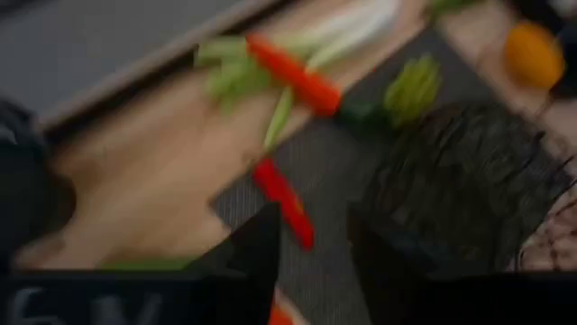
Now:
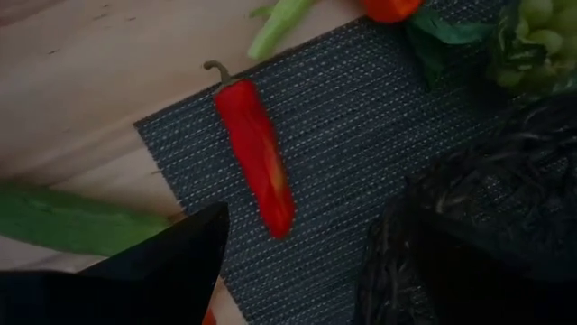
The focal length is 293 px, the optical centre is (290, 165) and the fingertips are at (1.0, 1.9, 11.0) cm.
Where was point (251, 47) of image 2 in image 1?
[265, 140]
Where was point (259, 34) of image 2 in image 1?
[267, 133]
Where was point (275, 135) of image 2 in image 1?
[291, 184]
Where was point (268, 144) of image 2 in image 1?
[290, 189]
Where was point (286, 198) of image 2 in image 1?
[307, 219]
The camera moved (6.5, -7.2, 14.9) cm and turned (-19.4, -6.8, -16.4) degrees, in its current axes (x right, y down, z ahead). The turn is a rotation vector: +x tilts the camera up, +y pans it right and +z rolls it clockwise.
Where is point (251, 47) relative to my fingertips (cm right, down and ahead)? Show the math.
Same point in image 1: (265, 140)
Lens distortion: small
Without the rotation = (265, 140) rotated by (19.4, 6.8, 16.4) degrees = (323, 33)
Shift in x = 323 - 251 = 72 px
Pixels from centre = 323 - 290 = 33 px
Depth = (focal length · move right - pixels from centre · move ahead) / shift = (293 · 6.5 - 33 · 14.9) / 72 = (1904.5 - 491.7) / 72 = 1412.8 / 72 = 19.6 cm
Right of the camera = (x - centre x) · depth / focal length = (251 - 290) · 19.6 / 293 = -2.6 cm
Down from the camera = (y - centre y) · depth / focal length = (47 - 165) · 19.6 / 293 = -7.9 cm
Offset = (right, down, depth) - fingertips = (-2.6, -7.9, 19.6) - (1.0, 1.9, 11.0) = (-3.6, -9.8, 8.6) cm
Would the fingertips close on that exact spot? no
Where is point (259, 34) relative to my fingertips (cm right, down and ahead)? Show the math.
Same point in image 1: (267, 133)
Lens distortion: small
Without the rotation = (267, 133) rotated by (19.4, 6.8, 16.4) degrees = (327, 25)
Shift in x = 327 - 259 = 68 px
Pixels from centre = 327 - 290 = 37 px
Depth = (focal length · move right - pixels from centre · move ahead) / shift = (293 · 6.5 - 37 · 14.9) / 68 = (1904.5 - 551.3) / 68 = 1353.2 / 68 = 19.9 cm
Right of the camera = (x - centre x) · depth / focal length = (259 - 290) · 19.9 / 293 = -2.1 cm
Down from the camera = (y - centre y) · depth / focal length = (34 - 165) · 19.9 / 293 = -8.9 cm
Offset = (right, down, depth) - fingertips = (-2.1, -8.9, 19.9) - (1.0, 1.9, 11.0) = (-3.1, -10.8, 8.9) cm
Would the fingertips close on that exact spot? no
